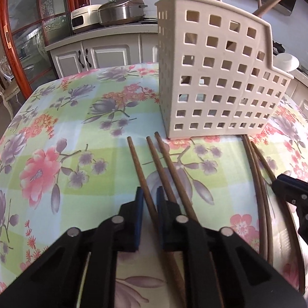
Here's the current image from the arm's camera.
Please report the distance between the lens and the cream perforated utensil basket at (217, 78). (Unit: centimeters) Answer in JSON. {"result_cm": 10.5}
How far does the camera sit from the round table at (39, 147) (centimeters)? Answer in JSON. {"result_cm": 16.8}
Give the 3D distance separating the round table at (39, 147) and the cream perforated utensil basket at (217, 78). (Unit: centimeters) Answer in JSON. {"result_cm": 23.9}
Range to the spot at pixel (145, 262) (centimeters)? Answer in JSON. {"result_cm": 9.6}
